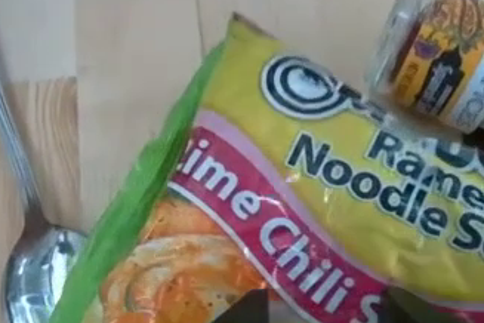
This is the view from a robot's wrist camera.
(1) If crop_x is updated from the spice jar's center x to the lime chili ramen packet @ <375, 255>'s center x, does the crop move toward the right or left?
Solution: left
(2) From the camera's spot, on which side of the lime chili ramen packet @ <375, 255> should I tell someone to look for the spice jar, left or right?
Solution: right
